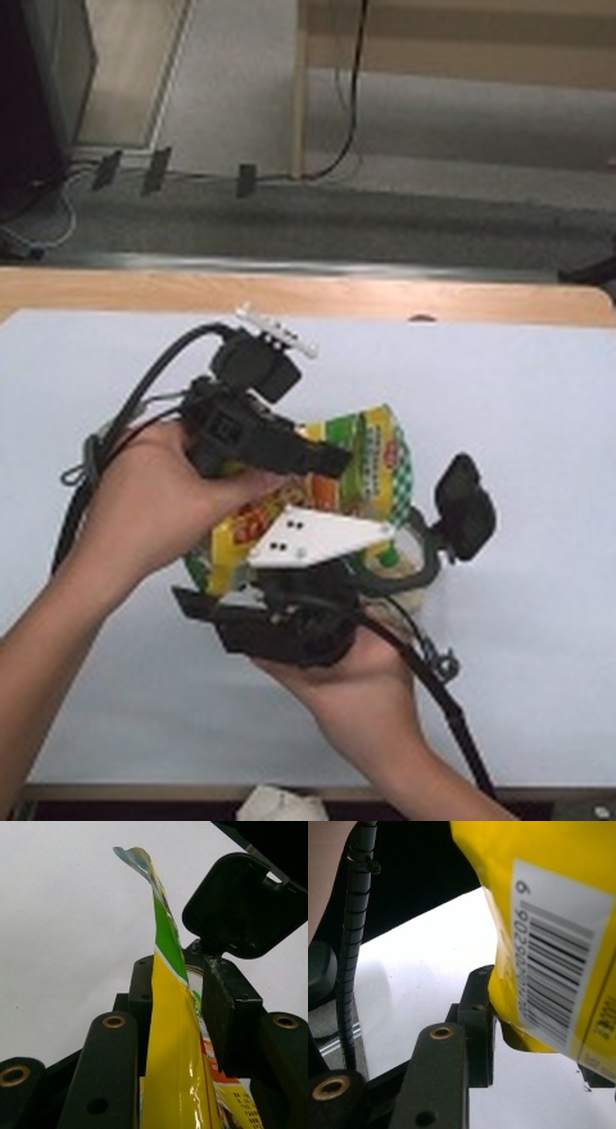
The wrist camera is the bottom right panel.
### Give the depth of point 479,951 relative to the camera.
approximately 30.7 centimeters

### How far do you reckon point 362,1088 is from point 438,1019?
approximately 19.6 centimeters

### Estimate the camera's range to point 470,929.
approximately 34.0 centimeters

